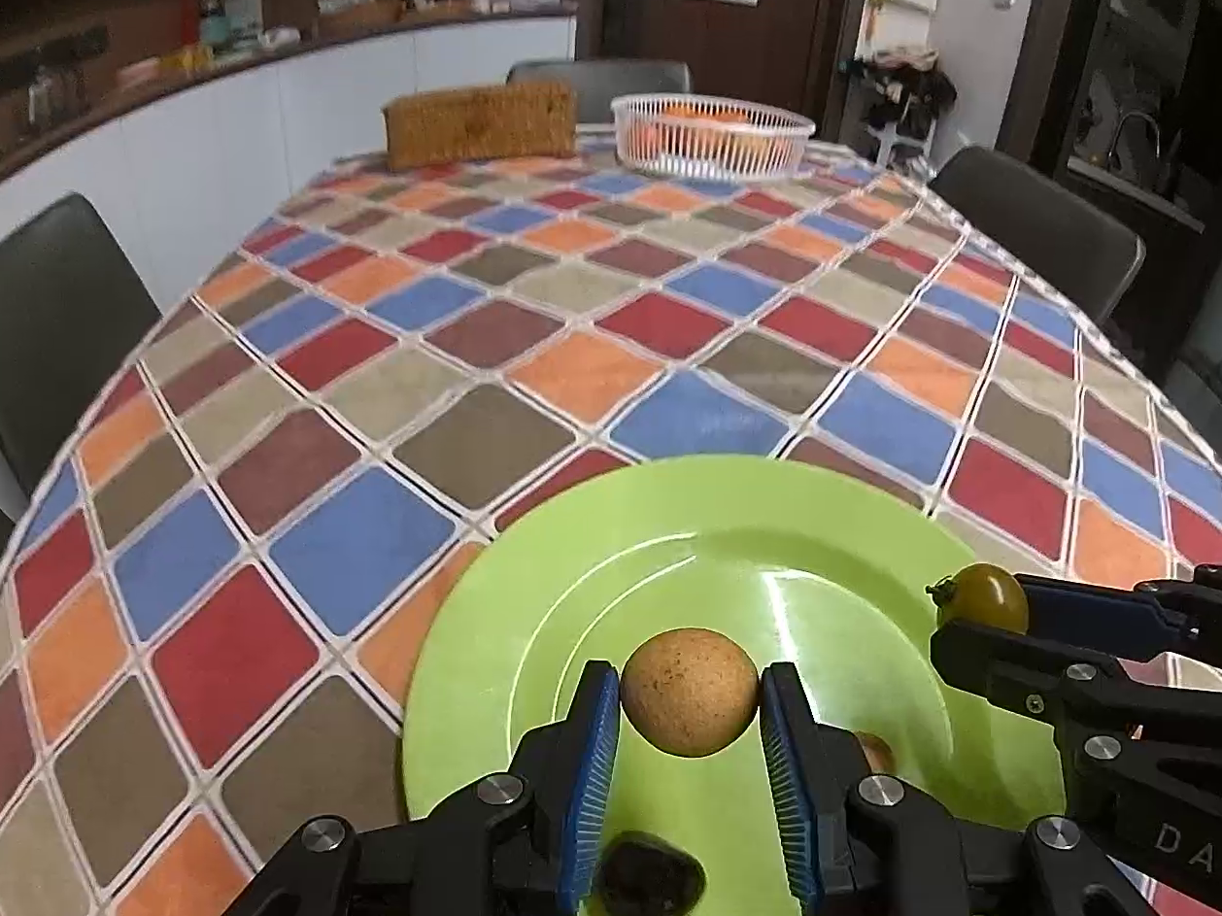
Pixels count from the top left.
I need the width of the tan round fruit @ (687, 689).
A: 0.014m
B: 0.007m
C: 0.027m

C: 0.027m

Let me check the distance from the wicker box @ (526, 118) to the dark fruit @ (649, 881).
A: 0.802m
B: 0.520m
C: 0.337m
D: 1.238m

A: 0.802m

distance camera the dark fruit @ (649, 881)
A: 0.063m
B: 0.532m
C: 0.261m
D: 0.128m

D: 0.128m

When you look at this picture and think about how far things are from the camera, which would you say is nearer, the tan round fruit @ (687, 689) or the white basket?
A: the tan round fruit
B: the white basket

A: the tan round fruit

